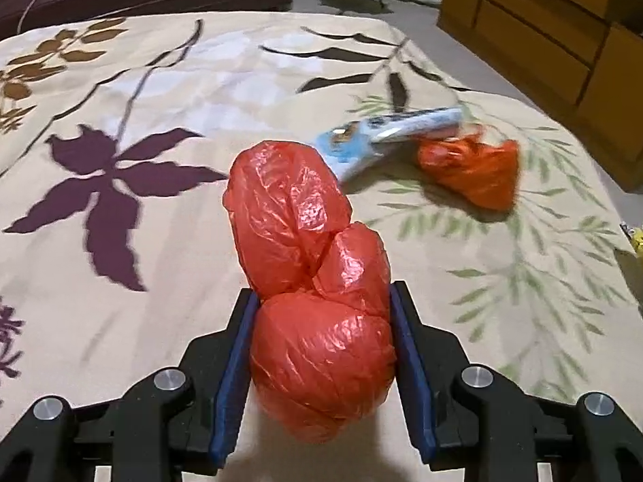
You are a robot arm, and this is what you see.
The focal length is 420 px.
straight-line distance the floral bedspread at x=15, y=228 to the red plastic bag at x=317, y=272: 18.3 cm
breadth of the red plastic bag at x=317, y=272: 3.6 cm
